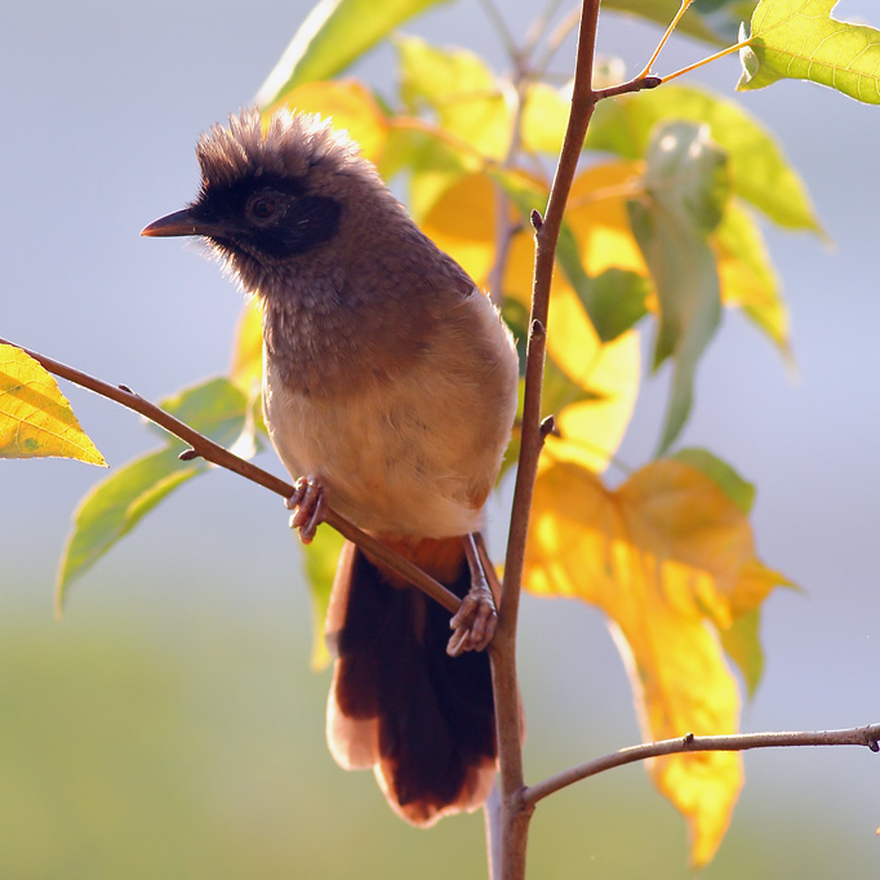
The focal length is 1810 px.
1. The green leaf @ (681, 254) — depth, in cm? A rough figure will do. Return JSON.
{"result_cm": 65}
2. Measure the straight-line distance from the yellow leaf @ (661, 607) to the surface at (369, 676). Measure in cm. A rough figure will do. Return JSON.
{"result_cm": 14}
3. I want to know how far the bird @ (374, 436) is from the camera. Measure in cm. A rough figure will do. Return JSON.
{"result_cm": 71}
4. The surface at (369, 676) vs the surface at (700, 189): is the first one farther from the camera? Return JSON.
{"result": true}
